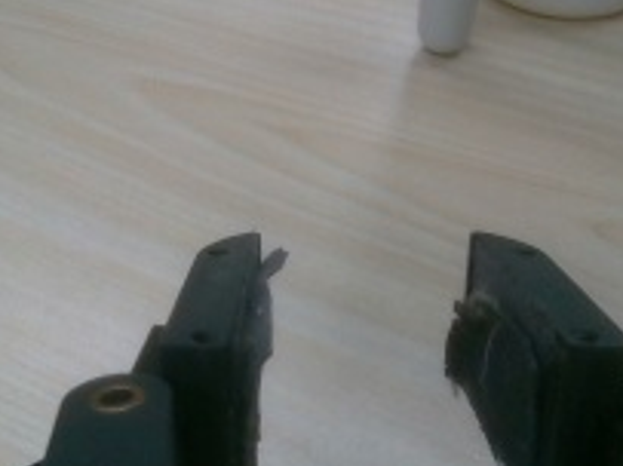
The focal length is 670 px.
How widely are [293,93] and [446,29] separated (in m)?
0.053

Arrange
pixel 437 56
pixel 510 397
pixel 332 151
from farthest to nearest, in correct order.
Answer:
pixel 437 56
pixel 332 151
pixel 510 397

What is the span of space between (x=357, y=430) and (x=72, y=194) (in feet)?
0.353

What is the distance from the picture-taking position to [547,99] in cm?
21.0

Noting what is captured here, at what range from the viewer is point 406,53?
0.226 meters

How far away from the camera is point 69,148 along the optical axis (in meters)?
0.205

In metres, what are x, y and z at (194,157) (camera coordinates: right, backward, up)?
(-0.035, -0.201, 0.023)

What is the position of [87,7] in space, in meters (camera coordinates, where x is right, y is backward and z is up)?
(-0.083, -0.247, 0.084)

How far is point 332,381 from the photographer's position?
156 millimetres

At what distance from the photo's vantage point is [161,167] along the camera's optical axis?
0.199m

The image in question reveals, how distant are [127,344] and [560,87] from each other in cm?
15.4

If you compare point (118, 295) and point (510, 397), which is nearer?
point (510, 397)

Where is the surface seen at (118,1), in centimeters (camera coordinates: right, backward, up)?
(-7.2, -24.8, 8.6)

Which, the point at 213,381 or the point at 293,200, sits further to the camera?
the point at 293,200

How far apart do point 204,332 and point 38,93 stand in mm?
175

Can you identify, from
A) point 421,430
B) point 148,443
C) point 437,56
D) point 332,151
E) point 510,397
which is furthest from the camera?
point 437,56

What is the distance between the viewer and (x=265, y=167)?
7.76 inches

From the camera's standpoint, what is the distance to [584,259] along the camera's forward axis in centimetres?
17.5

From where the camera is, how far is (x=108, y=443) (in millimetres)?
62

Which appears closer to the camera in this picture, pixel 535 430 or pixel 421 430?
pixel 535 430

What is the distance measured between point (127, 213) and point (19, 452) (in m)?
0.070

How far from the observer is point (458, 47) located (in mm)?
221

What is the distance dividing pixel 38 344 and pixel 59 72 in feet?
0.345
